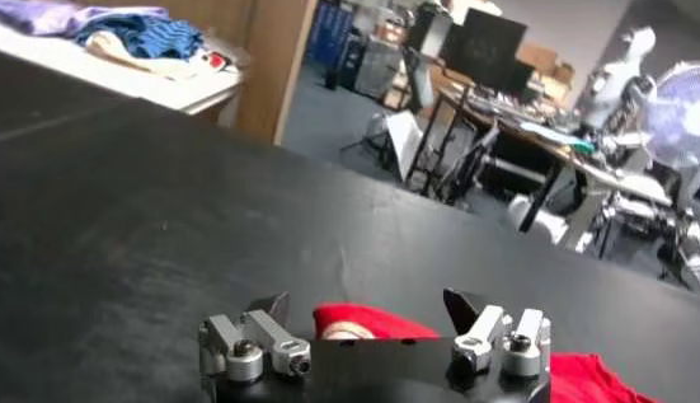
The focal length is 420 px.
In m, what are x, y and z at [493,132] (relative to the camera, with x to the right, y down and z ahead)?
(0.746, -0.356, 2.161)

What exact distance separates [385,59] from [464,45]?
164.32 inches

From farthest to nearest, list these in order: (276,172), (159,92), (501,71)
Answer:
(501,71) > (159,92) > (276,172)

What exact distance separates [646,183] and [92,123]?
1.810 m

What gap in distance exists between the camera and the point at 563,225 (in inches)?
106.93

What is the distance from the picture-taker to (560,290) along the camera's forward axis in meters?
0.507

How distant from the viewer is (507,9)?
7043mm

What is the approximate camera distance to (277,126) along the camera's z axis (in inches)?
41.16

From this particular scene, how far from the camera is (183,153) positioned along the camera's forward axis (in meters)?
0.493

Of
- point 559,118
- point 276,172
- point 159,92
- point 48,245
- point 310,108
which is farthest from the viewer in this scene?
point 310,108

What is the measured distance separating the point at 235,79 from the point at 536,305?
2.704ft

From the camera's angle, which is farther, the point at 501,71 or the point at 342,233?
the point at 501,71

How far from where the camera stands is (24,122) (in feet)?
1.401

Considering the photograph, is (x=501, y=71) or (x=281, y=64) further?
(x=501, y=71)

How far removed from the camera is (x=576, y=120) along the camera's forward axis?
296.4 centimetres

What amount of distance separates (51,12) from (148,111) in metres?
0.377

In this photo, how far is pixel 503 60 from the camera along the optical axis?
6.840 feet

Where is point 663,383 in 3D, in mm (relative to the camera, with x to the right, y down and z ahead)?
(305, 176, 400)

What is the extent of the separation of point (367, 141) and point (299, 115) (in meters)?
0.776

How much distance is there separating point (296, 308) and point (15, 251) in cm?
19.0

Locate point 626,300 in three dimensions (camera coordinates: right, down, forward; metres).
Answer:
(0.368, 0.131, 0.548)

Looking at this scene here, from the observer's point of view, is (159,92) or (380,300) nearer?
(380,300)

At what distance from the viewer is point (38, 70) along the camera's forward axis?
57.1 cm
